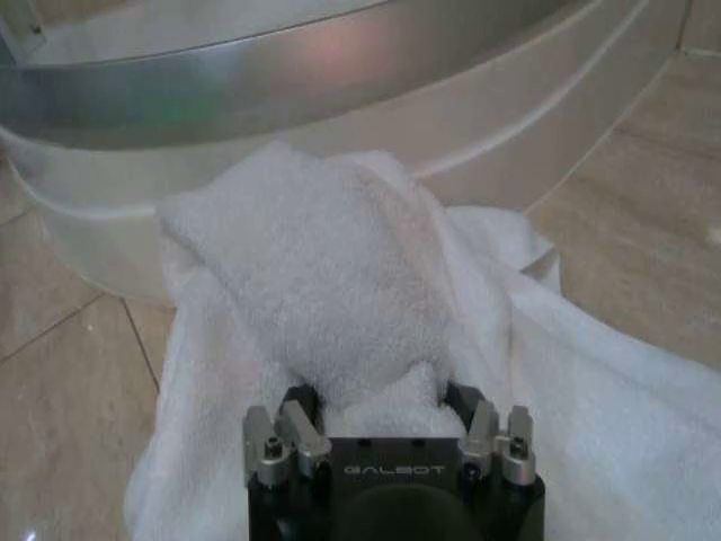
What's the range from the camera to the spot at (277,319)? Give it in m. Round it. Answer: 0.22 m
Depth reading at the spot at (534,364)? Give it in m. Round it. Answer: 0.26 m
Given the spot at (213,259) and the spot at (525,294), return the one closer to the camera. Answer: the spot at (213,259)
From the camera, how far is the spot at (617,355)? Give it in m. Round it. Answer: 0.25 m
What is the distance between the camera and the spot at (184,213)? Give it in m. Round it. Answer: 0.24 m
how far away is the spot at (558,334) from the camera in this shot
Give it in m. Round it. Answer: 0.27 m
